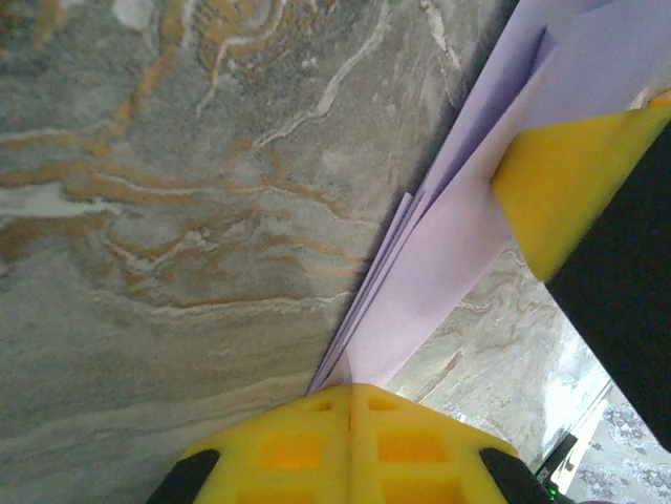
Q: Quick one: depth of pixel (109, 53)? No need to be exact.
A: It's roughly 4cm from the lens.
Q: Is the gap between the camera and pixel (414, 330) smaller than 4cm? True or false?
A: False.
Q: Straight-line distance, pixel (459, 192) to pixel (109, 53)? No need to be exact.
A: The distance is about 7cm.
